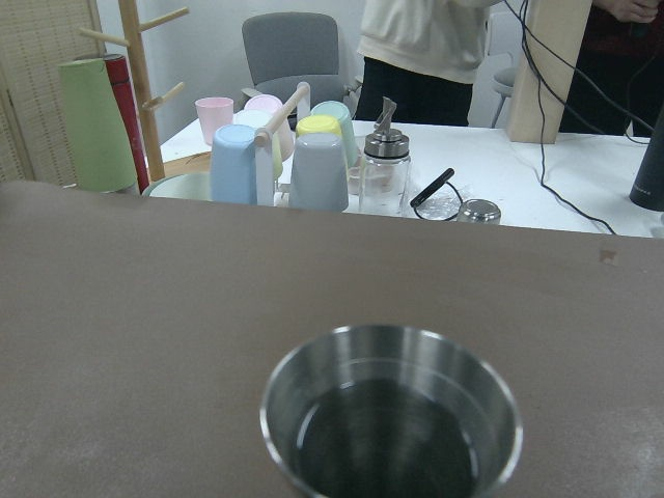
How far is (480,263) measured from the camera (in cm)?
44.5

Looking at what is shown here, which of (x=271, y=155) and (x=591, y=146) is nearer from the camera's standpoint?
(x=271, y=155)

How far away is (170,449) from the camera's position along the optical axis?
275 millimetres

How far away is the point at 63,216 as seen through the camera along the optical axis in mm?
510

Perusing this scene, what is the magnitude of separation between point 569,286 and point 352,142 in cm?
37.6

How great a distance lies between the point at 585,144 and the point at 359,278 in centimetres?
85.1

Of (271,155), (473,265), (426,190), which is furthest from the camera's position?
(426,190)

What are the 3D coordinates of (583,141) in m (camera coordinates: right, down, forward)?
(0.549, -0.241, 1.055)

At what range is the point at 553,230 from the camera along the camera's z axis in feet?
1.64

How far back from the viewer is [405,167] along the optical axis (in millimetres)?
557

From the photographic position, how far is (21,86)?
4.243 feet

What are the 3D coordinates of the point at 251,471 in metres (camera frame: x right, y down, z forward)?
(-0.044, 0.120, 0.264)

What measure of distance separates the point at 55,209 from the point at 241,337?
31.0cm

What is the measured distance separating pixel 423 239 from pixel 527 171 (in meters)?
0.53

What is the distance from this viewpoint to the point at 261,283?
414 millimetres

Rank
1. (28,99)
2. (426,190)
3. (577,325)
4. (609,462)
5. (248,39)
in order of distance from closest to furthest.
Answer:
(609,462) < (577,325) < (426,190) < (28,99) < (248,39)

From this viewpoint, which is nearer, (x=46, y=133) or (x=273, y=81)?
(x=46, y=133)

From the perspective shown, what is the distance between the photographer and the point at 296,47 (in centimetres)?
200.8

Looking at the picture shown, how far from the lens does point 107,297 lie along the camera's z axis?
0.39 meters

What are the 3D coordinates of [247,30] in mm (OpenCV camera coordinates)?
(-328, -852, 1856)

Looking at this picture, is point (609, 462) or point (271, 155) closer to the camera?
point (609, 462)

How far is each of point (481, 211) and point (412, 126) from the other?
1.777ft

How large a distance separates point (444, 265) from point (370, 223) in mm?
99
